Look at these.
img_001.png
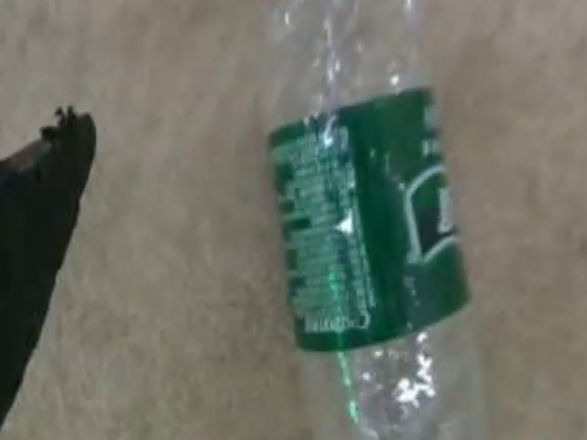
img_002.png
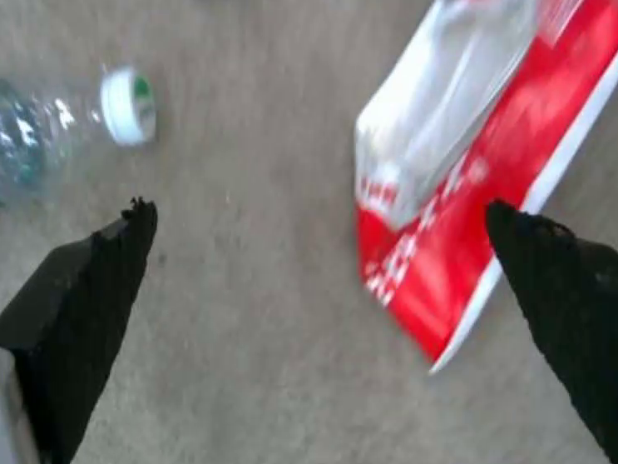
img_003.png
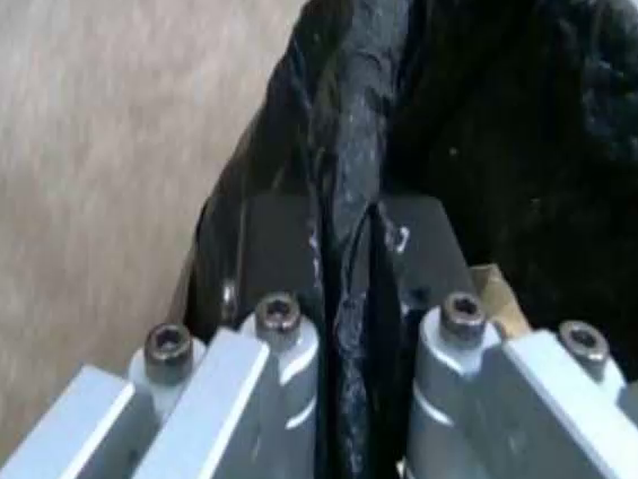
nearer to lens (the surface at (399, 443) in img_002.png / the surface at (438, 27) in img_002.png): the surface at (438, 27) in img_002.png
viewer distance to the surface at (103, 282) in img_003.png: 408 millimeters
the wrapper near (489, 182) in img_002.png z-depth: 208 millimeters
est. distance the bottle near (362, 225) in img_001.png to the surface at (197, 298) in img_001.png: 82 millimeters
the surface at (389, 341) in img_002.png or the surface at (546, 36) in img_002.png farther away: the surface at (389, 341) in img_002.png
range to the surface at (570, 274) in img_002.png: 94 millimeters
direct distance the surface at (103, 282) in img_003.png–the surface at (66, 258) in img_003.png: 30 millimeters
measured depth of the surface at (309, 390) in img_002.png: 246 millimeters
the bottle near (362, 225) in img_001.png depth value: 185 millimeters
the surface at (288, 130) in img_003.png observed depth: 134 millimeters
